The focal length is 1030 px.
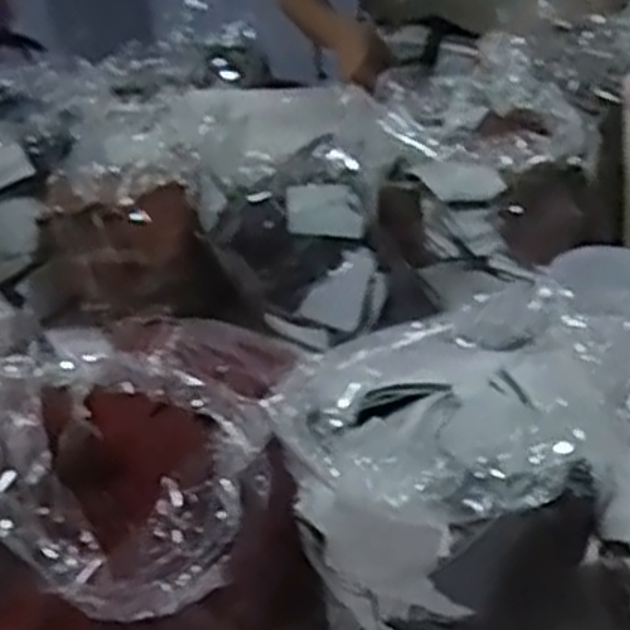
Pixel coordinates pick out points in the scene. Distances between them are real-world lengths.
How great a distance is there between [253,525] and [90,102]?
696mm

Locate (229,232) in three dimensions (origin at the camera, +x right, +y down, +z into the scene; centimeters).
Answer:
(-8.1, -7.8, 98.5)

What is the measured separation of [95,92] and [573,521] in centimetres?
80.7

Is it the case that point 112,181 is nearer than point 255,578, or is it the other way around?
point 255,578

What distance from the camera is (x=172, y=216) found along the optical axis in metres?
0.99

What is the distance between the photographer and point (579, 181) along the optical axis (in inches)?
37.58

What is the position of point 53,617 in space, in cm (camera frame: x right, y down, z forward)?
(-16.9, 19.5, 66.8)

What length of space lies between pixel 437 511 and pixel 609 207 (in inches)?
21.82

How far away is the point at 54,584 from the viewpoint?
0.58 m

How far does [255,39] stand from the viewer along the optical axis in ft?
6.34

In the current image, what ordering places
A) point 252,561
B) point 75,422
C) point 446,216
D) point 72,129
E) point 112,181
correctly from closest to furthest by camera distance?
point 252,561, point 75,422, point 446,216, point 112,181, point 72,129

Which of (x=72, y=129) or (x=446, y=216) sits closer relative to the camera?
(x=446, y=216)

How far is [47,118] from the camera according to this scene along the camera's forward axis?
1.13 m

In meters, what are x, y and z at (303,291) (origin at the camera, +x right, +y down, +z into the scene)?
(-0.011, -0.022, 0.939)

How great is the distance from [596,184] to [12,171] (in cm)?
60.5

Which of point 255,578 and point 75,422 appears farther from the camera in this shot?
point 75,422

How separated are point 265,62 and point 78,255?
0.95m

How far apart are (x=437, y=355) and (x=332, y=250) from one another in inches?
11.62

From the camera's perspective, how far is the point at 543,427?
1.747ft

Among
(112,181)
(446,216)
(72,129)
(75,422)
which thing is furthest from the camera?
(72,129)

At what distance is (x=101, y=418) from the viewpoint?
0.71 meters

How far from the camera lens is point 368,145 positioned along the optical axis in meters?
0.96

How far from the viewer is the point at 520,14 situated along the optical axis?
112.4 cm
